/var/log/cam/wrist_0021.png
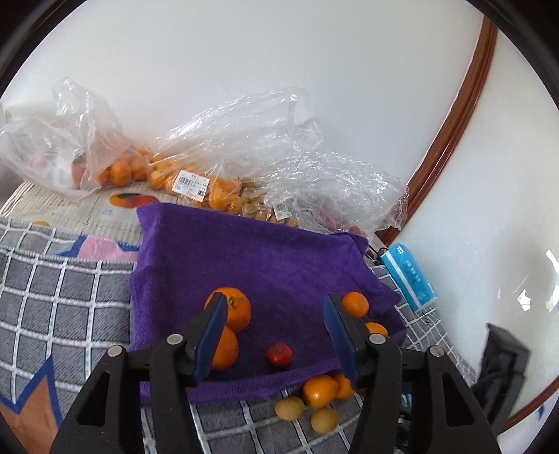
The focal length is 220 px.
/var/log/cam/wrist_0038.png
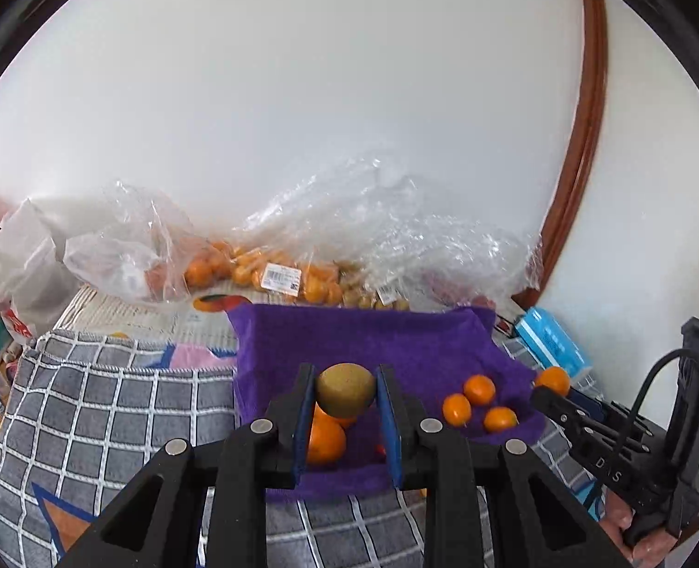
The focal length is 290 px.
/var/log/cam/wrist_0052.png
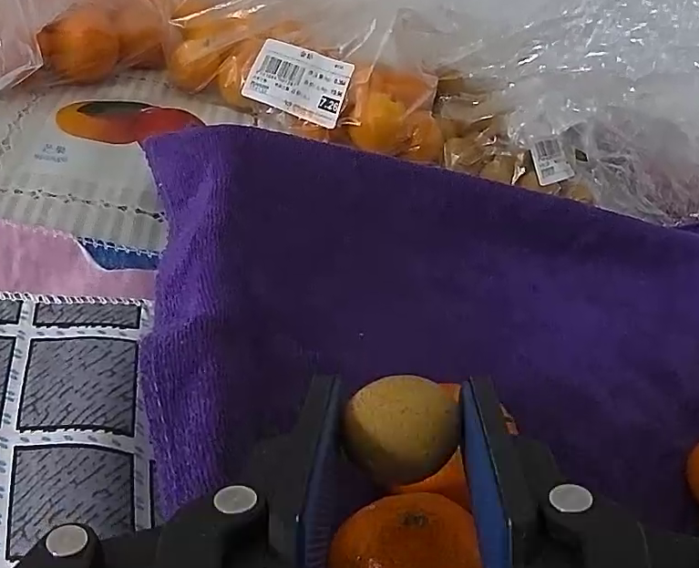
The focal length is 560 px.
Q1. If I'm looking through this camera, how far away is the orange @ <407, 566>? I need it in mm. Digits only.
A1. 114

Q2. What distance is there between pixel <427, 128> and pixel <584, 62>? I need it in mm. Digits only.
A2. 108

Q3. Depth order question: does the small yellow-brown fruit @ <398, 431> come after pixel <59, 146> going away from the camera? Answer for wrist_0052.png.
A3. No.

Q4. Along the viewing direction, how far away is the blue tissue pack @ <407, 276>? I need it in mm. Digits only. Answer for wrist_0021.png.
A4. 398

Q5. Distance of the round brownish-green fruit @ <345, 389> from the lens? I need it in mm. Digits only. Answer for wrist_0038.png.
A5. 104

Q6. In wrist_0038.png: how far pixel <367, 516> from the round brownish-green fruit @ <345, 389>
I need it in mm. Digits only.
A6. 157

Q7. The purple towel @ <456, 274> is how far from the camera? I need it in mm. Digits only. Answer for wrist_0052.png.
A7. 252

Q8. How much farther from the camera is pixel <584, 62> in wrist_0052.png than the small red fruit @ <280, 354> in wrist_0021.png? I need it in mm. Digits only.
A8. 129

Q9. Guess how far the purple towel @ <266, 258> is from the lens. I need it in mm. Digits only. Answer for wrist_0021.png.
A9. 297

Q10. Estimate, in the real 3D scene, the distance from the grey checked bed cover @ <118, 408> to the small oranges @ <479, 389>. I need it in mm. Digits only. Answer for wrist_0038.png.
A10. 384

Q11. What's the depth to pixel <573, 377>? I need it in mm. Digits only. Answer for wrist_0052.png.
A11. 229

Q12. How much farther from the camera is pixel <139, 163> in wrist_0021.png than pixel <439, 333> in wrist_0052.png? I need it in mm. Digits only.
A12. 63

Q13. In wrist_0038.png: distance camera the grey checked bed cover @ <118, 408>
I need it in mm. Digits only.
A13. 177

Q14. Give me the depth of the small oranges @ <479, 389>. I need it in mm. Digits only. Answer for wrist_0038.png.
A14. 294

